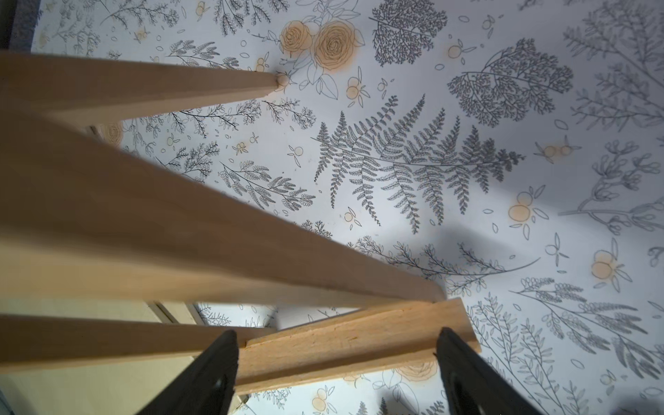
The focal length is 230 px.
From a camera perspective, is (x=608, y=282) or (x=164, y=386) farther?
(x=164, y=386)

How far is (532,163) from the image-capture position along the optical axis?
0.535 feet

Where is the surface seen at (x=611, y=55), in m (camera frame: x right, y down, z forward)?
(0.183, -0.092, 0.150)

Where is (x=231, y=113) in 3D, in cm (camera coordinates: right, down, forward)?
(-10.3, -9.0, 24.2)

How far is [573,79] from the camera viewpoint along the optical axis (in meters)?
0.16

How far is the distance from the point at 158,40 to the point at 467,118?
33.7cm

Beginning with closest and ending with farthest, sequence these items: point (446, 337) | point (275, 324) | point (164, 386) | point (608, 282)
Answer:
point (446, 337), point (608, 282), point (275, 324), point (164, 386)

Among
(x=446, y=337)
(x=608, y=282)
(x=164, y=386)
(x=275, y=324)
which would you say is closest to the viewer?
(x=446, y=337)

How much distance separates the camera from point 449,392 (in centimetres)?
8.4

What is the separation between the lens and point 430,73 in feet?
0.60

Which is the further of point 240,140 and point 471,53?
point 240,140

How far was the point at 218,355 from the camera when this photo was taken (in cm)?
8.0

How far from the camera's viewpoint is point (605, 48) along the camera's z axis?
0.15m

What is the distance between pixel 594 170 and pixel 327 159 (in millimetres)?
188

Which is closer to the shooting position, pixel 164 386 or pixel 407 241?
pixel 407 241

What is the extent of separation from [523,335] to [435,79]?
18.8cm

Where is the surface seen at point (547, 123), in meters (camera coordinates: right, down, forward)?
(0.150, -0.055, 0.160)

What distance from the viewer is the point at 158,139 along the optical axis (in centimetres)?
27.3

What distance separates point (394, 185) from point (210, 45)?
0.24 meters

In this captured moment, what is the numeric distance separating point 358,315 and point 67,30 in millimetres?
503

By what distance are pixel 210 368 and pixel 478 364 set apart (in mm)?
85

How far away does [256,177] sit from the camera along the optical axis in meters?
0.23

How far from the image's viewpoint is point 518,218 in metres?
0.17
